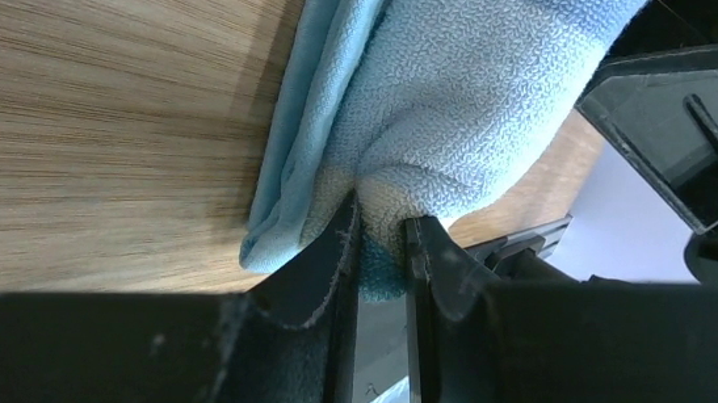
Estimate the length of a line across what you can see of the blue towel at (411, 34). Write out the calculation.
Real size ≈ 7.0 cm
Endpoints: (307, 0), (580, 91)
Apparent size = √((580 − 307)² + (91 − 0)²) = 288 px
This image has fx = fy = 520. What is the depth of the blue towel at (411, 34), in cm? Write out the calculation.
Distance = focal length × real size / apparent size = 520 × 7.0 / 288 = 12.6 cm
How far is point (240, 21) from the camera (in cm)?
10.9
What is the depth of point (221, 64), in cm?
11.1
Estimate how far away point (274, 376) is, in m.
0.047
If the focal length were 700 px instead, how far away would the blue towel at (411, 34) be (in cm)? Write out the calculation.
Distance = focal length × real size / apparent size = 700 × 7.0 / 288 = 17.0 cm
